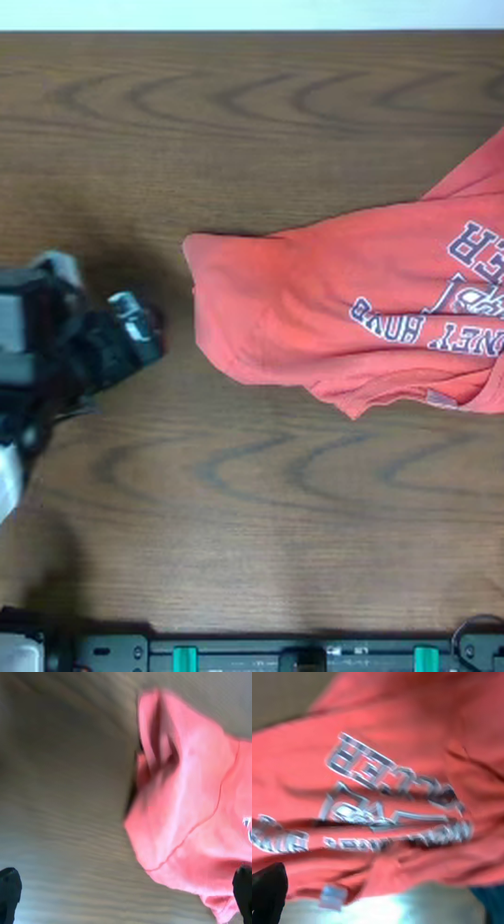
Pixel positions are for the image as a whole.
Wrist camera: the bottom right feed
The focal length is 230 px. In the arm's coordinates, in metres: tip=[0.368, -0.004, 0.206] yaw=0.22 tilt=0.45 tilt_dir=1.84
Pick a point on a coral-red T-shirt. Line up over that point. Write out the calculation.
Coral-red T-shirt: at (405, 777)
Going straight down, the gripper lands at: (400, 828)
Error right in the picture: about 0.006 m
Error up in the picture: about 0.063 m
Picture right, in the arm's axes = (cos(yaw), sin(yaw)) = (cos(0.22), sin(0.22)) = (0.976, 0.218)
Picture up, in the arm's axes = (-sin(yaw), cos(yaw)) = (-0.218, 0.976)
Move = error right * picture right + error up * picture up = 0.006 * (0.976, 0.218) + 0.063 * (-0.218, 0.976) = (-0.008, 0.063) m
Goal = tip + move = (0.368, -0.004) + (-0.008, 0.063) = (0.360, 0.059) m
Distance to move = sqrt((-0.008)^2 + 0.063^2) = 0.064 m
Lined up before the move (within 0.02 m)? 0.064 >= 0.02, so no
